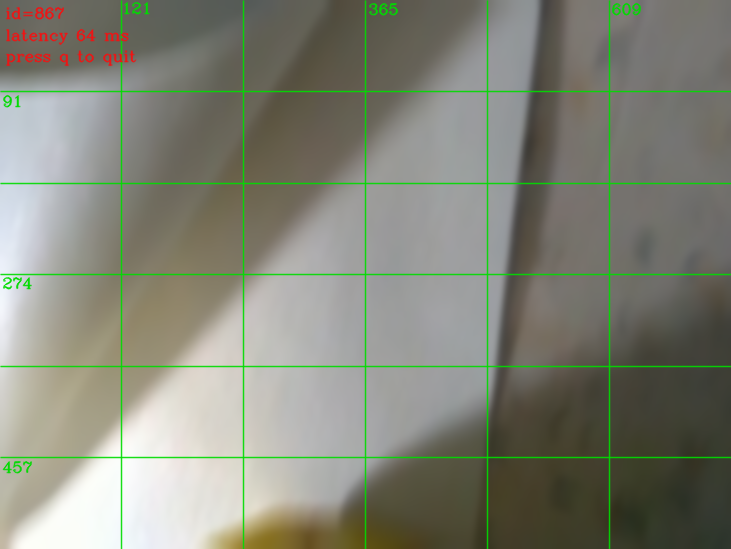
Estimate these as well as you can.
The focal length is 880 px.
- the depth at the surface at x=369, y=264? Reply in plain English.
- About 3.1 inches from the camera.
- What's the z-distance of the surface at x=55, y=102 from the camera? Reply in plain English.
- It's roughly 3.0 inches from the lens.
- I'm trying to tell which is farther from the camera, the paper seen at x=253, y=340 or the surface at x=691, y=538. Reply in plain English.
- That would be the paper seen at x=253, y=340.
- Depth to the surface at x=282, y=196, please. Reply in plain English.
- I'd estimate 3.2 inches.
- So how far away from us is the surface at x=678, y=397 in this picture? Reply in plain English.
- About 2.5 inches.
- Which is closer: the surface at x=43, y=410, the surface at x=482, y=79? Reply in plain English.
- The surface at x=482, y=79 is nearer the lens.
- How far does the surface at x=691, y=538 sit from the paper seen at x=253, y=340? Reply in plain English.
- Somewhere around 1.8 inches.
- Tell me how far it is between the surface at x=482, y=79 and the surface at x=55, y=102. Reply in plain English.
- The distance is about 1.5 inches.
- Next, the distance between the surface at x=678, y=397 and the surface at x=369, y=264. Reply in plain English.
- It's about 1.1 inches.
